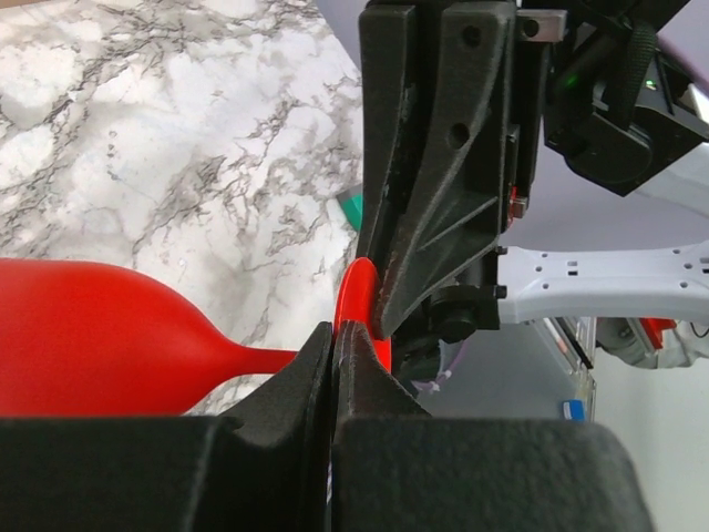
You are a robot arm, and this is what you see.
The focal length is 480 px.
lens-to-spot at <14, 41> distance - 34.6 cm
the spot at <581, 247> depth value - 74.6 cm
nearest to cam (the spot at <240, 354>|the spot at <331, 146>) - the spot at <240, 354>
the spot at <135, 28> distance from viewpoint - 42.2 cm
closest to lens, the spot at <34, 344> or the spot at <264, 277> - the spot at <34, 344>
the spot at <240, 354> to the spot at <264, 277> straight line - 27.6 cm
